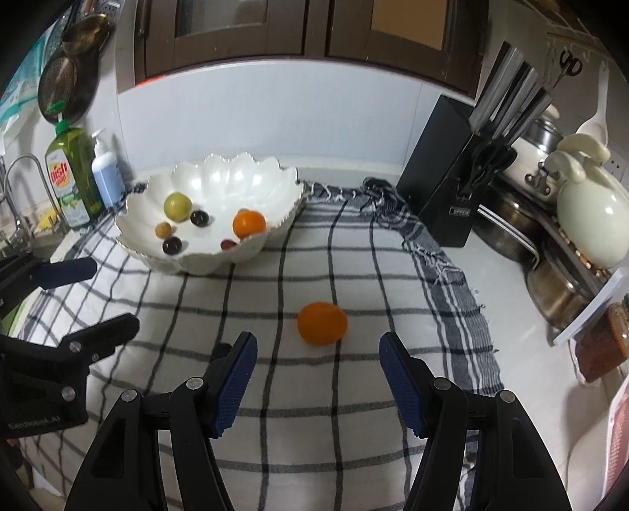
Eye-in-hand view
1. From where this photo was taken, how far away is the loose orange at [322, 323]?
212 millimeters
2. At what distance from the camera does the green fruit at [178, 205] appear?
316 millimeters
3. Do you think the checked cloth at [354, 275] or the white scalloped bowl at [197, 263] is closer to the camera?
The white scalloped bowl
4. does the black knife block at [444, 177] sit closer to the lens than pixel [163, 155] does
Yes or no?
Yes
